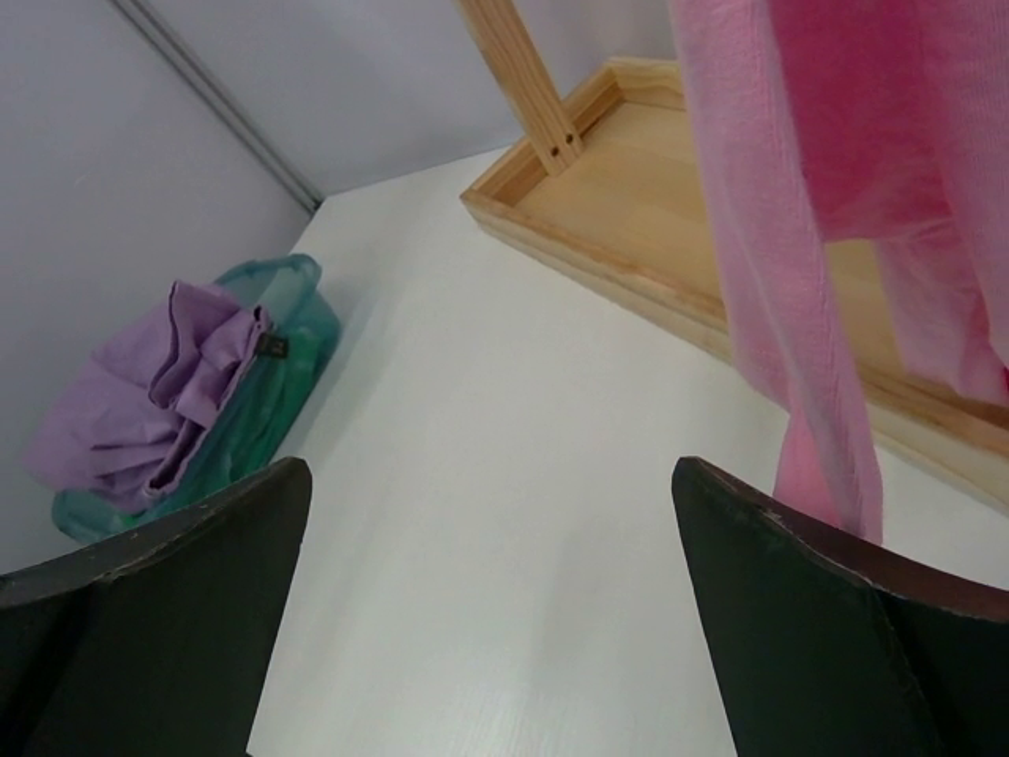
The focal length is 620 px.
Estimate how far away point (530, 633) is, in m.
0.392
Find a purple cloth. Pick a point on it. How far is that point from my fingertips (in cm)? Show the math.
Where the fingertips would meet: pixel (489, 468), depth ≈ 14.9 cm
Purple cloth: pixel (123, 429), depth ≈ 57.5 cm
Forward = object depth - fingertip depth = 57.5 - 14.9 = 42.6 cm
Right of the fingertips ≈ -35.4 cm
Down from the fingertips ≈ 2.3 cm
Straight-line distance = sqrt(forward^2 + right^2 + down^2) = sqrt(42.6^2 + (-35.4)^2 + 2.3^2) = 55.4 cm
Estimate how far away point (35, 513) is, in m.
0.757
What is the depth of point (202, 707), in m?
0.096
